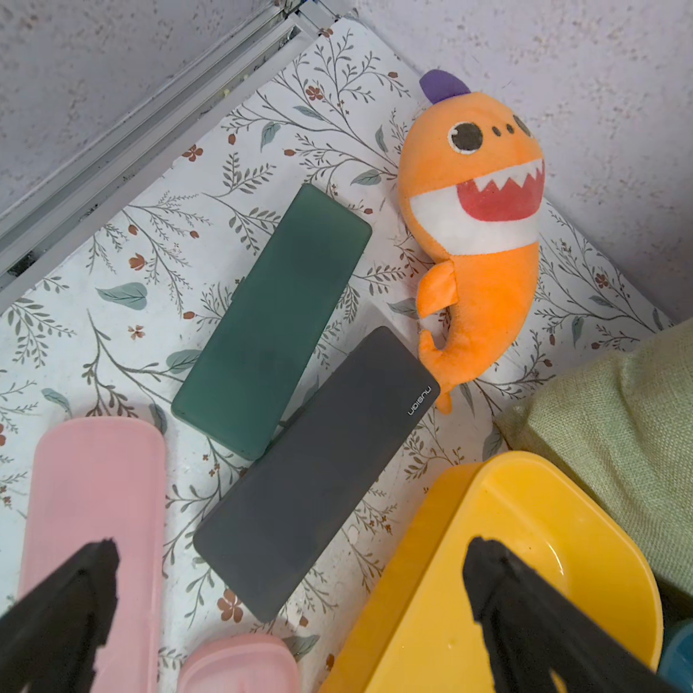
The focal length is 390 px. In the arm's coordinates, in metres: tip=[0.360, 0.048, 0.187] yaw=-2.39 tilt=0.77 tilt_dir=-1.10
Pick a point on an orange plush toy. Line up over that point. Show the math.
Orange plush toy: pixel (474, 164)
Going straight down, the gripper lands at: (240, 497)
Error right in the image ~ 0.147 m
Error up in the image ~ 0.204 m
Image right, in the arm's axes = (cos(yaw), sin(yaw)) = (cos(-2.39), sin(-2.39)) = (-0.731, -0.683)
Image up, in the arm's axes = (-sin(yaw), cos(yaw)) = (0.683, -0.731)
Move = error right * image right + error up * image up = 0.147 * (-0.731, -0.683) + 0.204 * (0.683, -0.731) = (0.032, -0.250) m
New position = tip + move = (0.360, 0.048) + (0.032, -0.250) = (0.392, -0.202) m
Distance to move = sqrt(0.032**2 + (-0.250)**2) = 0.252 m
Lined up to begin with (within 0.02 m)? 0.252 >= 0.02, so no
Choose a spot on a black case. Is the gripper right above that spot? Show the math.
Black case: pixel (262, 537)
Going straight down, the gripper lands at: (240, 497)
Error right in the image ~ 0.013 m
Error up in the image ~ -0.022 m
Image right, in the arm's axes = (cos(yaw), sin(yaw)) = (cos(-2.39), sin(-2.39)) = (-0.731, -0.683)
Image up, in the arm's axes = (-sin(yaw), cos(yaw)) = (0.683, -0.731)
Move = error right * image right + error up * image up = 0.013 * (-0.731, -0.683) + (-0.022) * (0.683, -0.731) = (-0.025, 0.007) m
New position = tip + move = (0.360, 0.048) + (-0.025, 0.007) = (0.335, 0.055) m
Distance to move = sqrt((-0.025)**2 + 0.007**2) = 0.026 m
Lined up (within 0.02 m)? 0.026 >= 0.02, so no
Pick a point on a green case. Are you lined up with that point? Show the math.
Green case: pixel (231, 400)
Going straight down, the gripper lands at: (240, 497)
Error right in the image ~ -0.008 m
Error up in the image ~ 0.057 m
Image right, in the arm's axes = (cos(yaw), sin(yaw)) = (cos(-2.39), sin(-2.39)) = (-0.731, -0.683)
Image up, in the arm's axes = (-sin(yaw), cos(yaw)) = (0.683, -0.731)
Move = error right * image right + error up * image up = -0.008 * (-0.731, -0.683) + 0.057 * (0.683, -0.731) = (0.045, -0.036) m
New position = tip + move = (0.360, 0.048) + (0.045, -0.036) = (0.405, 0.012) m
Distance to move = sqrt(0.045**2 + (-0.036)**2) = 0.058 m
Lined up (within 0.02 m)? 0.058 >= 0.02, so no
